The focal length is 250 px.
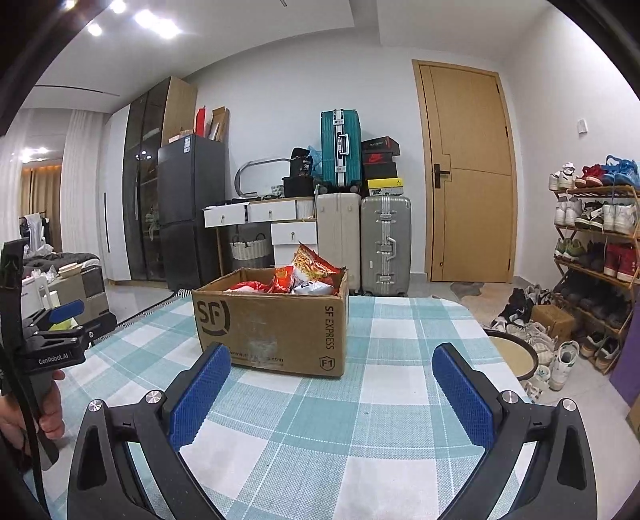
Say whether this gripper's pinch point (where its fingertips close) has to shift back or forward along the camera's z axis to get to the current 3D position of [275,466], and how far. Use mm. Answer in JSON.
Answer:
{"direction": "forward", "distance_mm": 47}

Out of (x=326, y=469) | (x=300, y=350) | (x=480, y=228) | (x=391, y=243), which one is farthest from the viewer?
(x=480, y=228)

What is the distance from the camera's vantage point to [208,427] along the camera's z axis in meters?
0.215

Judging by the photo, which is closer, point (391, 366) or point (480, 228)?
point (391, 366)

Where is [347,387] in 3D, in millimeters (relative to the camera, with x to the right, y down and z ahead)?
(22, 144, 297)

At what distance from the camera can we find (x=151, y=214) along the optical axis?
2514 mm

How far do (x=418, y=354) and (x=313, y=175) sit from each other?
2039mm

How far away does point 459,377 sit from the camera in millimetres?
83

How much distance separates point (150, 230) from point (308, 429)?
3.426m

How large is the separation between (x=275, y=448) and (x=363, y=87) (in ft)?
10.404

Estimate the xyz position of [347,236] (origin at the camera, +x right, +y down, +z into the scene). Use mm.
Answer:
(143, -340, 2033)

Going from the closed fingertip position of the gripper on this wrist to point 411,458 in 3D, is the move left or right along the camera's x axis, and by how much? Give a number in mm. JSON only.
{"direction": "right", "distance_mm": 76}

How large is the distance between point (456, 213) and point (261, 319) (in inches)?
106.67

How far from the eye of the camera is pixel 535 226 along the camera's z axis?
2062mm

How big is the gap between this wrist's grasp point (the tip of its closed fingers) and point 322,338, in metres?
0.177

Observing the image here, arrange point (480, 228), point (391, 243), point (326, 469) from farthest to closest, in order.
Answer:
point (480, 228) → point (391, 243) → point (326, 469)

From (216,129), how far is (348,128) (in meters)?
1.744

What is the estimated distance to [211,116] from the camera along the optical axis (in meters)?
2.466

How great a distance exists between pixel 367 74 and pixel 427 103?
793mm

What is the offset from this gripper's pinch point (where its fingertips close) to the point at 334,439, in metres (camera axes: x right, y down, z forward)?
(0.003, 0.131, 0.083)

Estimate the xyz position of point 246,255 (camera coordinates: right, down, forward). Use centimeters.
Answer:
(-83.9, -21.4, 234.7)

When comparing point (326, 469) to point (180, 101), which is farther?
point (180, 101)

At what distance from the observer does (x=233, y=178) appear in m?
2.663

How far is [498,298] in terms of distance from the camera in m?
1.886

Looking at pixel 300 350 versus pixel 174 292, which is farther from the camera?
pixel 174 292

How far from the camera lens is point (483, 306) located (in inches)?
69.80

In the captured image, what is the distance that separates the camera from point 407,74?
2.111 metres
